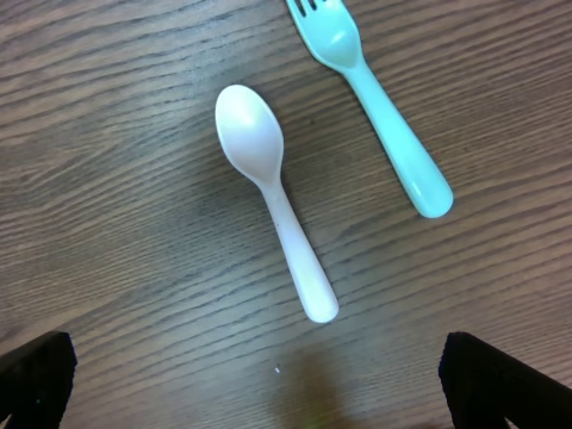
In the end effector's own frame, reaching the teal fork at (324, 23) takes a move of 3.5 cm to the right, 7.7 cm up and 14.0 cm forward.
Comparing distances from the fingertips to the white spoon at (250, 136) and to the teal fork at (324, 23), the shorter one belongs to the white spoon.
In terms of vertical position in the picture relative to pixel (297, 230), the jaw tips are further down.
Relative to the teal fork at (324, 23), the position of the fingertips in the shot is lower.
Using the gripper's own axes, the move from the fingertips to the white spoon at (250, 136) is 0.1 cm to the left, 2.3 cm up and 12.9 cm forward.
